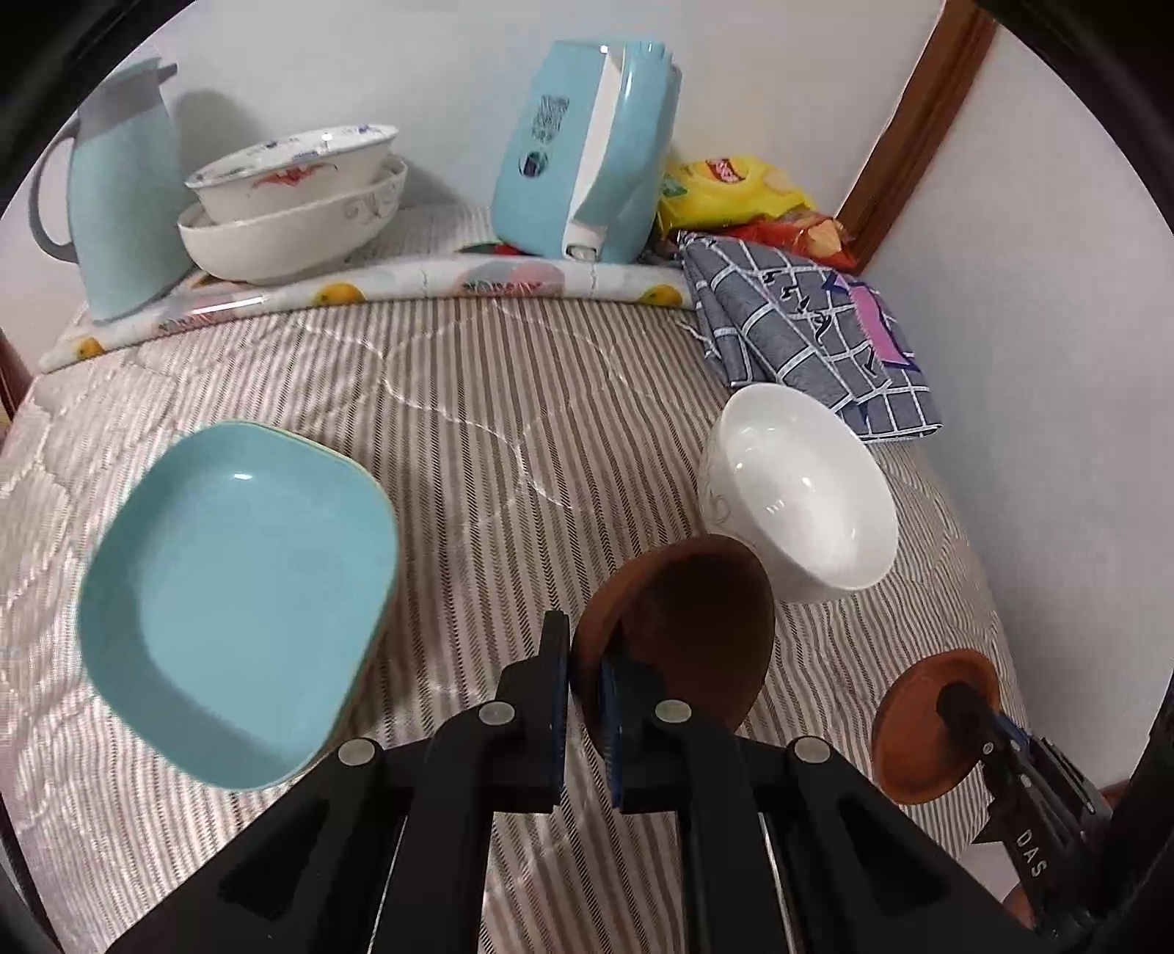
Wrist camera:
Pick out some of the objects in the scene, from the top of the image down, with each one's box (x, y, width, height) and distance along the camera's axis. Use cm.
- white bowl: [178, 156, 228, 127]; 21.3 cm
- yellow snack bag: [656, 156, 158, 82]; 35.1 cm
- red snack bag: [718, 211, 140, 62]; 34.1 cm
- folded checkered cloth: [680, 234, 262, 207]; 27.8 cm
- white bowl: [699, 384, 199, 218]; 24.7 cm

